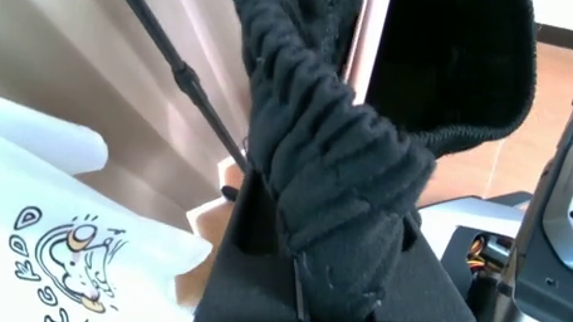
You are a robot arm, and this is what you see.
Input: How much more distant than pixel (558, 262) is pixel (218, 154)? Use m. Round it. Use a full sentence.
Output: Relative to the camera, pixel (218, 154) is deeper than pixel (558, 262) by 0.9 m.
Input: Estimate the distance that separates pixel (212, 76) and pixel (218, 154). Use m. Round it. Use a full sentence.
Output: The estimated distance from pixel (218, 154) to pixel (212, 76) is 0.3 m.
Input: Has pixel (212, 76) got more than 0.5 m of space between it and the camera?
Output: yes
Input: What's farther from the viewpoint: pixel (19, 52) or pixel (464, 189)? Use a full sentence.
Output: From the camera's viewpoint, the farther of pixel (19, 52) and pixel (464, 189) is pixel (464, 189).
